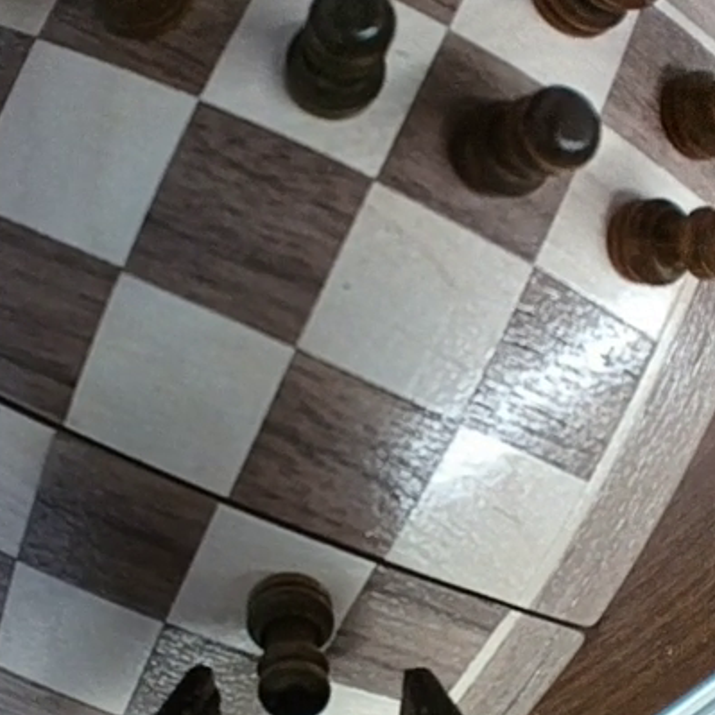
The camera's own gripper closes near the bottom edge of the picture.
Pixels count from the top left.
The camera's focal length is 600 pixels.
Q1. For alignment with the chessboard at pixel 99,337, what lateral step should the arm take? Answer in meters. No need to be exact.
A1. Just about 0.03 m left.

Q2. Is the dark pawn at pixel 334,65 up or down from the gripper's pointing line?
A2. It's up in the gripper's frame.

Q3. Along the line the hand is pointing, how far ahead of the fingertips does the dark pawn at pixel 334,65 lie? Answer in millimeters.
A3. Estimated 16 mm.

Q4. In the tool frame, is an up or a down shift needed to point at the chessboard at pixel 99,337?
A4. The gripper should go up.

